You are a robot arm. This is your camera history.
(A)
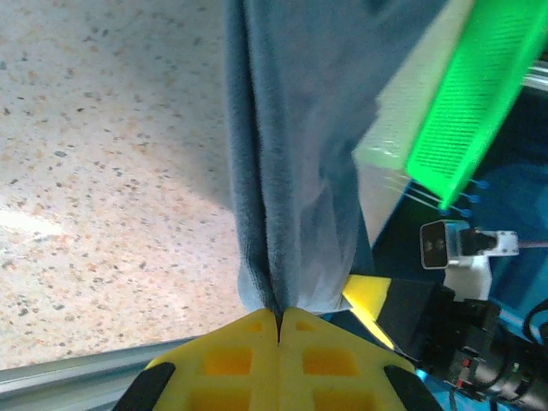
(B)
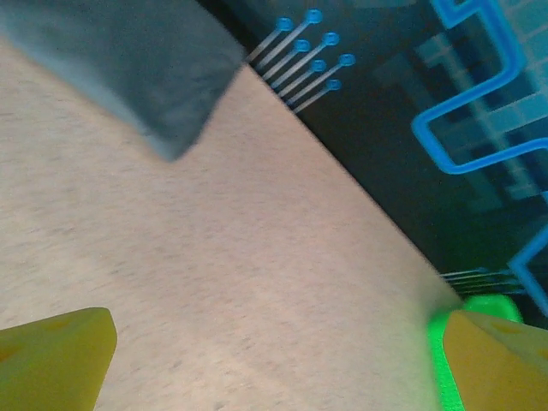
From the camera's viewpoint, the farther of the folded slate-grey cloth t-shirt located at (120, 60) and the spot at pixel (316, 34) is the spot at pixel (316, 34).
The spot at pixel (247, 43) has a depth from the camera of 49.5 cm.
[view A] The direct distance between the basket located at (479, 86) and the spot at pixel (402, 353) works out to 44.0 cm.
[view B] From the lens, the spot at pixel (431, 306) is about 68.1 cm away.
